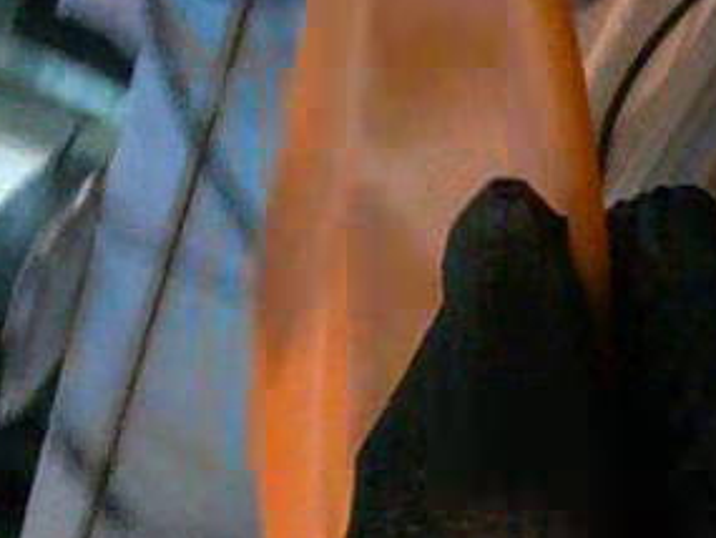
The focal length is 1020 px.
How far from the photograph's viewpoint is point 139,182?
522mm

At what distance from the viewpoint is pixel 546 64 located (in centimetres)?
8.8

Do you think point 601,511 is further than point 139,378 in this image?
No

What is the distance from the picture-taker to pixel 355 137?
0.206 m

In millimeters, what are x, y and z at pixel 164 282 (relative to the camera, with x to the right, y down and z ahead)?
(-104, 5, 572)

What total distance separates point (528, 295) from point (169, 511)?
66.9 cm

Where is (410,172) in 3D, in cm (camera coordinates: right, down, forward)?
(0.9, -1.7, 17.7)

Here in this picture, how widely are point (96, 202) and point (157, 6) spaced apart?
125 mm

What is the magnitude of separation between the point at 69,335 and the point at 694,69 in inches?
14.76

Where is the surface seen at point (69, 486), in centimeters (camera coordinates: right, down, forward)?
(-18.3, 13.7, 69.5)

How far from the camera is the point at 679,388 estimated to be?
0.222ft

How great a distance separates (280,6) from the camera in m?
0.456

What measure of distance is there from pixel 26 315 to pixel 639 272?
0.502 meters

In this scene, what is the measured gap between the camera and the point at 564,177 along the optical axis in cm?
8.5

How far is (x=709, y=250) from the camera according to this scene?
78 mm

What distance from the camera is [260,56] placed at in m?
0.471

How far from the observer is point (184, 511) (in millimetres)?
705

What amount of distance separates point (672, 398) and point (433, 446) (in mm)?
17

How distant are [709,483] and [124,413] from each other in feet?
2.040
